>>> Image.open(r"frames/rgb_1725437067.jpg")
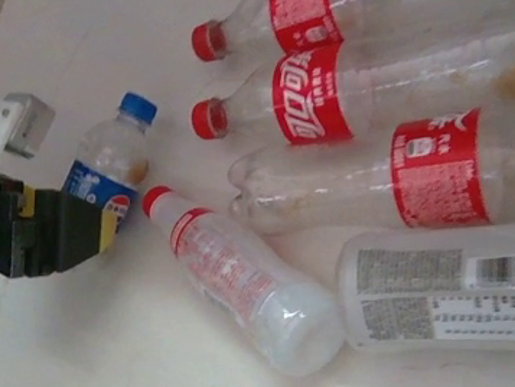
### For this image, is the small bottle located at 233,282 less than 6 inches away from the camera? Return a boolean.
false

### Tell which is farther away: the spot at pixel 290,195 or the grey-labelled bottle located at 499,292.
the spot at pixel 290,195

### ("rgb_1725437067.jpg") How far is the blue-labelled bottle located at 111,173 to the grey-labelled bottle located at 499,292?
approx. 12.0 inches

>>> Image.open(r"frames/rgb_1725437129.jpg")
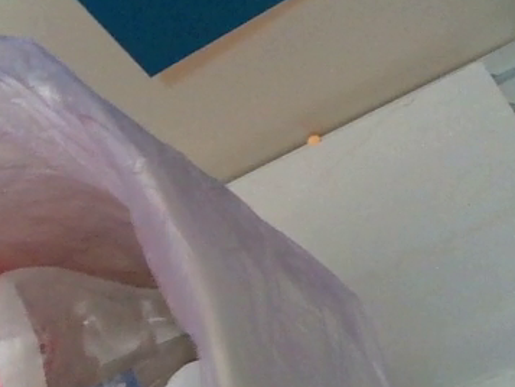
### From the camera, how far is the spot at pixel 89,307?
approx. 7.3 inches

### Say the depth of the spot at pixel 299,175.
approx. 18.4 inches

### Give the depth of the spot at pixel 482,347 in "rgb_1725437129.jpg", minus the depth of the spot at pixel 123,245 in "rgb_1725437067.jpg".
-5.5 inches

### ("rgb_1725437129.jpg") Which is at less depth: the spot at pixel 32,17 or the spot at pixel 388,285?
the spot at pixel 32,17

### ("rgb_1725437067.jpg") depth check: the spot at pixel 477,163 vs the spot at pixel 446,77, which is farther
the spot at pixel 446,77

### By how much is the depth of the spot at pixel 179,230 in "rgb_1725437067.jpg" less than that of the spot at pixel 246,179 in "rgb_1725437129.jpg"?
3.2 inches

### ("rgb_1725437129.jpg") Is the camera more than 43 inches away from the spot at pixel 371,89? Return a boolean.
false

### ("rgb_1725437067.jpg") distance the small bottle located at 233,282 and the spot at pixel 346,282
approx. 3.1 inches

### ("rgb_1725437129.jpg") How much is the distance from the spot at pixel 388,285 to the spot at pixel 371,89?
approx. 6.2 inches

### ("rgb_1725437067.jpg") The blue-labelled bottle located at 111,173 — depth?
approx. 17.9 inches

